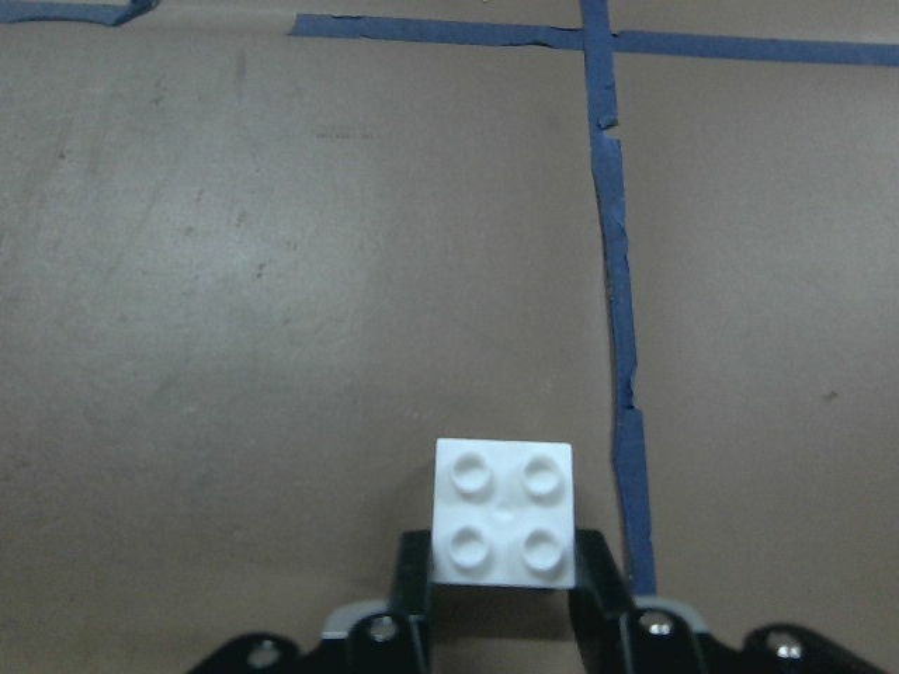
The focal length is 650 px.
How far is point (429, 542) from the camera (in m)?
0.145
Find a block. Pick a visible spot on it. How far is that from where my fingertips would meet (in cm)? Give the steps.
Where the fingertips would meet: pixel (500, 572), depth ≈ 16.0 cm
Block: pixel (503, 492), depth ≈ 14.4 cm
Forward = object depth − fingertip depth = 14.4 − 16.0 = -1.6 cm
Right of the fingertips ≈ 0.0 cm
Down from the fingertips ≈ -2.3 cm
Straight-line distance = √(forward² + right² + down²) = √((-1.6)² + 0.0² + (-2.3)²) = 2.8 cm
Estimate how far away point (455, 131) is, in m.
0.213
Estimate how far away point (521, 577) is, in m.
0.140
